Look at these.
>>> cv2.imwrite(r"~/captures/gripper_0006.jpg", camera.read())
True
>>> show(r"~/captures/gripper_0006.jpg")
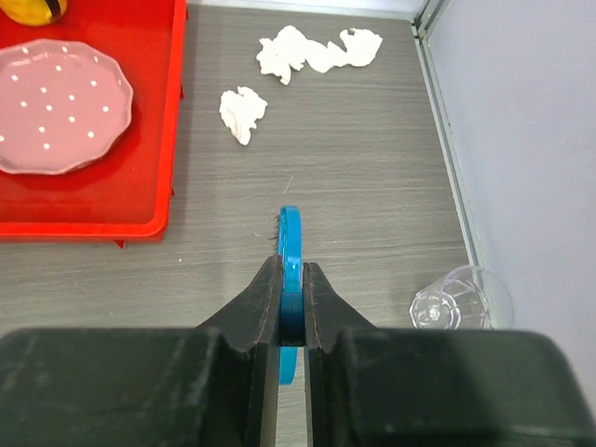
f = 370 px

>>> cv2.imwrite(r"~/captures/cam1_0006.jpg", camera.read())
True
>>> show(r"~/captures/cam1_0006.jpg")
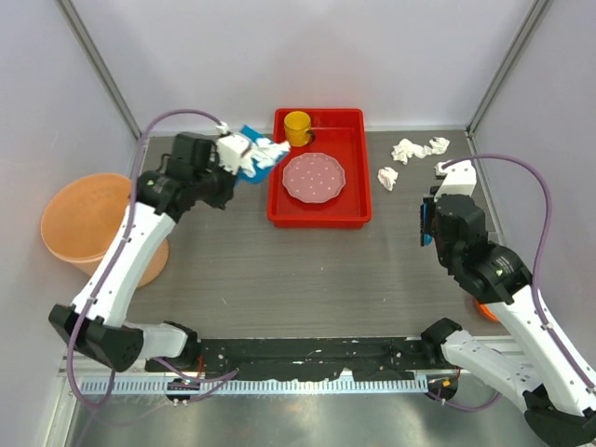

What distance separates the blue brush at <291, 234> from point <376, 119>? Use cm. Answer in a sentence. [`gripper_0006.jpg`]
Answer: I get 45.8cm.
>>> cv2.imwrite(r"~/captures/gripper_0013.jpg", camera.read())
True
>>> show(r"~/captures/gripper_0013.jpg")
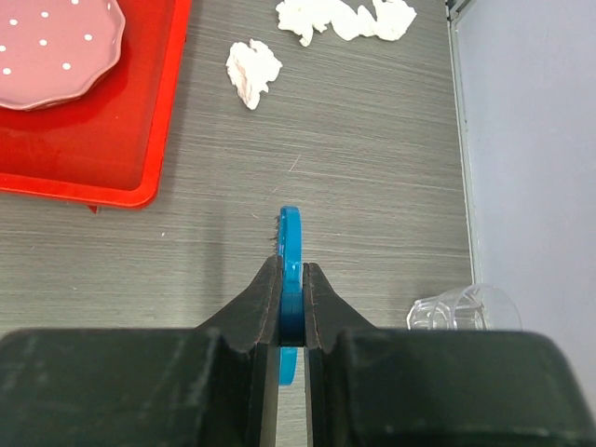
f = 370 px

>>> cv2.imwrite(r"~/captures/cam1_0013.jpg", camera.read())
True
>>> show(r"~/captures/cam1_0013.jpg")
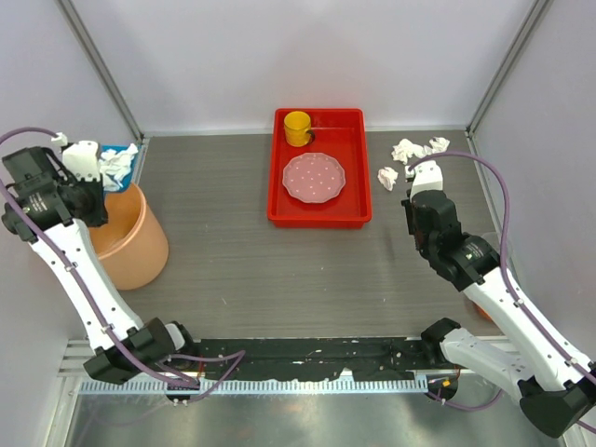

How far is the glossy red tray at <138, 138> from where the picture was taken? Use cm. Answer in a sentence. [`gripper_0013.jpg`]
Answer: It's 37.6cm away.
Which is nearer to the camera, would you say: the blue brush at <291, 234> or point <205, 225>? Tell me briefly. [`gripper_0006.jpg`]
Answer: Should be the blue brush at <291, 234>.
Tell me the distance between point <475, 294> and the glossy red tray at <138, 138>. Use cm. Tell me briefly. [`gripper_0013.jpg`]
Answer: Close to 38.4cm.
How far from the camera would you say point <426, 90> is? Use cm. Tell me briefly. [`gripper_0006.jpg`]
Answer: Roughly 57.6cm from the viewpoint.
